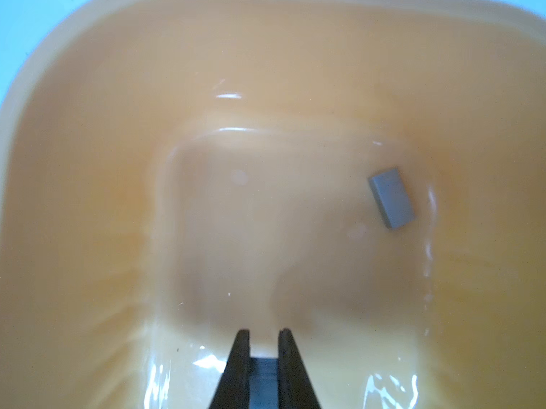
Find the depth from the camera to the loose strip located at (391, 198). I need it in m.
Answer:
0.120m
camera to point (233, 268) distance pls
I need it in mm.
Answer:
118mm
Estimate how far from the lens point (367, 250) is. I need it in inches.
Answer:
4.8in
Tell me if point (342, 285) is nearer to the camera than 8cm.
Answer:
no
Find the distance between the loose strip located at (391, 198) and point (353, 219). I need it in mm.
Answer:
21mm
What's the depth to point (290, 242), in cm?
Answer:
11.9cm
